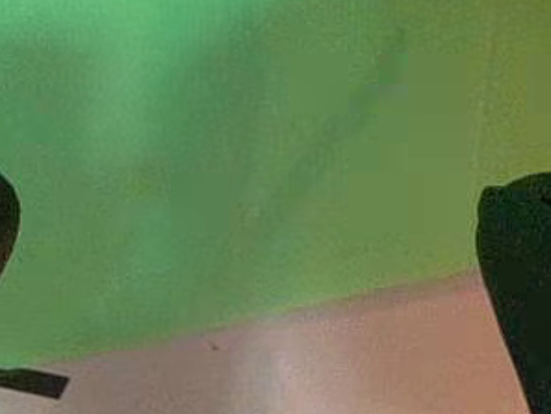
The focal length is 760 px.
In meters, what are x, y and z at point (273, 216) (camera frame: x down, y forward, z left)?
(0.004, 0.359, 0.002)

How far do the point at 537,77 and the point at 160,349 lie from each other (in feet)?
0.73

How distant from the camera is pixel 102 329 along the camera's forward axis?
1.226 ft

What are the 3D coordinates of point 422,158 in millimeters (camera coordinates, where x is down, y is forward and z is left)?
(-23, 362, -67)

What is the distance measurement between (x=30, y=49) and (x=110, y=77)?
33mm

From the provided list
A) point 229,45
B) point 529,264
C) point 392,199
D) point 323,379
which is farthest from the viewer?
point 323,379

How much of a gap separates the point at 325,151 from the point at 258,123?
1.44 inches

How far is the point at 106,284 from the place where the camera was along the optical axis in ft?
1.17

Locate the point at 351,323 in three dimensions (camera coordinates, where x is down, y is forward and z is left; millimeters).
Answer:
(62, 422, -39)

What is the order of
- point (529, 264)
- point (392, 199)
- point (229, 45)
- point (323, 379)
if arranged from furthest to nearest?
point (323, 379) > point (392, 199) > point (229, 45) > point (529, 264)

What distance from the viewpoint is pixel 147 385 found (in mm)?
408

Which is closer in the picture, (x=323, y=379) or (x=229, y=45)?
(x=229, y=45)

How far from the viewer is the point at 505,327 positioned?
0.318ft

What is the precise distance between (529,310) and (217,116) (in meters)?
0.24

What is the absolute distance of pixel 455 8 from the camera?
31.7 cm

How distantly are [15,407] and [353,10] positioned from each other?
26.4cm

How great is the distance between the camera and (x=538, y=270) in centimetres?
9.1

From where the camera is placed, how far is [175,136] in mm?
316

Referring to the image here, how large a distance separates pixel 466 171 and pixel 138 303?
17.0cm

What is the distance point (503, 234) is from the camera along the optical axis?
100 millimetres

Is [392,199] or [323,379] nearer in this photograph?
[392,199]

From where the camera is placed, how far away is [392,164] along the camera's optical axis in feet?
1.18
